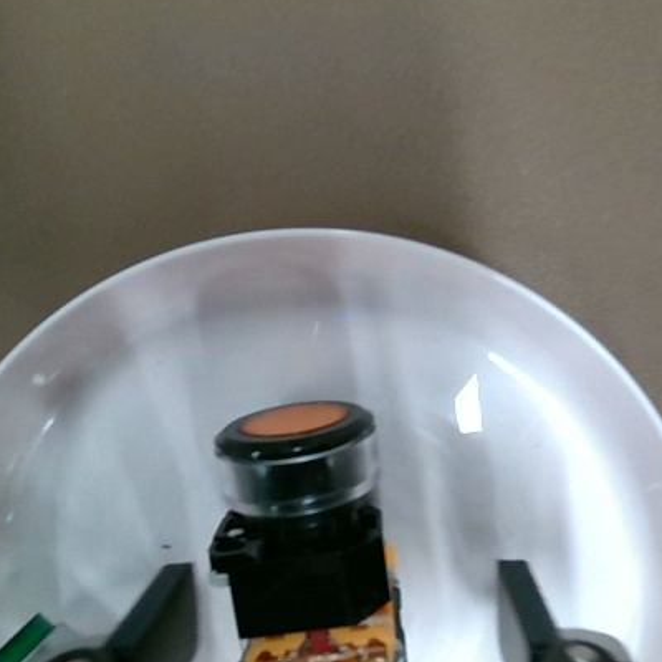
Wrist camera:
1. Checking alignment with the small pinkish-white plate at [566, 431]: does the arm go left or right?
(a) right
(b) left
(a) right
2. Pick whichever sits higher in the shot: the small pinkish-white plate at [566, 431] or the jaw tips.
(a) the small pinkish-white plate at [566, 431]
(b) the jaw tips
(a) the small pinkish-white plate at [566, 431]
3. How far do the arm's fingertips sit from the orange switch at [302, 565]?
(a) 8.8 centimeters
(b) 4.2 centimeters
(b) 4.2 centimeters
